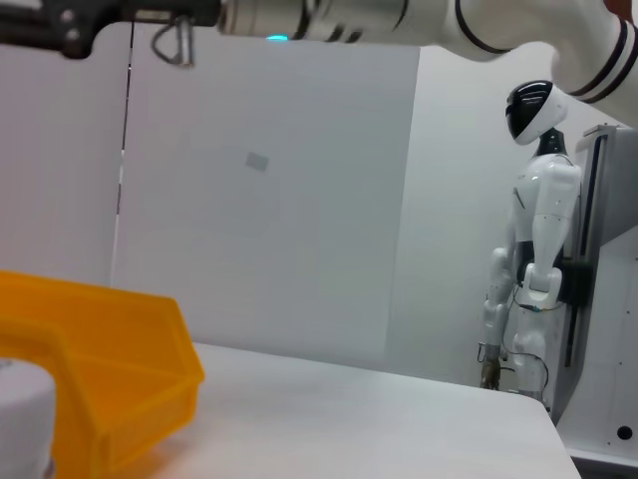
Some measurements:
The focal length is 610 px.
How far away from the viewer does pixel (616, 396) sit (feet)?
In camera coordinates, pixel (616, 396) has a depth of 6.2 feet.

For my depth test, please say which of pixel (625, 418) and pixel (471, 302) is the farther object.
Comparing pixel (625, 418) with pixel (471, 302), the object at greater depth is pixel (471, 302).

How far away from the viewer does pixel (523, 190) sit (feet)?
Measured from the camera, pixel (523, 190) is 6.4 feet away.

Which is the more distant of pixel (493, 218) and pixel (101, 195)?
Measured from the camera, the farther of pixel (493, 218) and pixel (101, 195) is pixel (493, 218).

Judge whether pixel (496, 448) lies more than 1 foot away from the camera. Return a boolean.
true

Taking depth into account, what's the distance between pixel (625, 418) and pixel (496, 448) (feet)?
Measured point to point, pixel (625, 418) and pixel (496, 448) are 5.1 feet apart.

